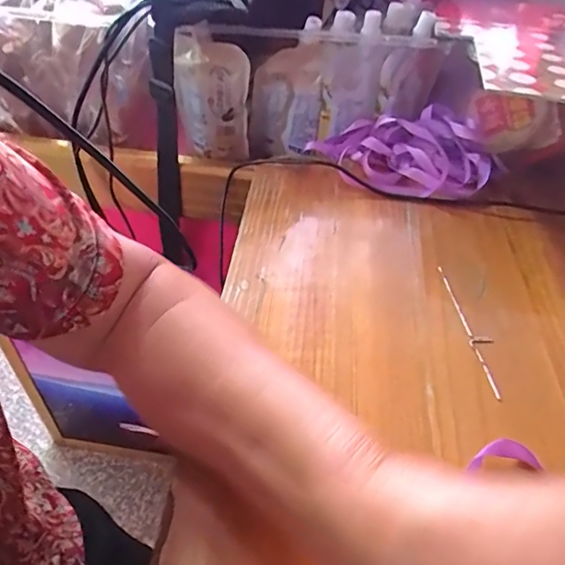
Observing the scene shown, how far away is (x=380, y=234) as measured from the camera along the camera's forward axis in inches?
16.44

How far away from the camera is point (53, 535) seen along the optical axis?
35.1 centimetres

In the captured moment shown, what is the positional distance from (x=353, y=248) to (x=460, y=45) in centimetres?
23.0

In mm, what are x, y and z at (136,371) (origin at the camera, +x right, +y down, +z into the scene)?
(-73, 45, 239)

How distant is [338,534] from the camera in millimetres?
141

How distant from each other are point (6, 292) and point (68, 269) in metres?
0.03

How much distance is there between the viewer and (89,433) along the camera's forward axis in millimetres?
997

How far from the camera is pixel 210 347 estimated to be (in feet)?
0.75

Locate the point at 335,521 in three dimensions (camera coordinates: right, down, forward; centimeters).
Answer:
(1.7, 7.4, 14.3)

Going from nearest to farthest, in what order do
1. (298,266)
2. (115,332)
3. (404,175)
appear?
(115,332)
(298,266)
(404,175)

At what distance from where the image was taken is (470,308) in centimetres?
37.8

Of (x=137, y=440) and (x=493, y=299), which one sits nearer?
(x=493, y=299)

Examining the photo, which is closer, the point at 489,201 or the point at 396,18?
the point at 489,201

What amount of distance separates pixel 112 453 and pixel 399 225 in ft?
2.86

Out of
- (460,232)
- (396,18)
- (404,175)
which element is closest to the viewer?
(460,232)

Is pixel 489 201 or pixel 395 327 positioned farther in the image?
pixel 489 201

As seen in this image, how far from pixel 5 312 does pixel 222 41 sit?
0.38 metres

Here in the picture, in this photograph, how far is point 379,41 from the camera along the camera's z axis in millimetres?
501

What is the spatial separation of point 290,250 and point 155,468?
796 millimetres

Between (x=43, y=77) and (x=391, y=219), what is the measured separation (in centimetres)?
42.2

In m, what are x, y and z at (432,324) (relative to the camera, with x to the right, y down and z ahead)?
(0.102, 0.030, 0.332)

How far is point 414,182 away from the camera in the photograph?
1.533 ft

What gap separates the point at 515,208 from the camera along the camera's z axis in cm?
44.7
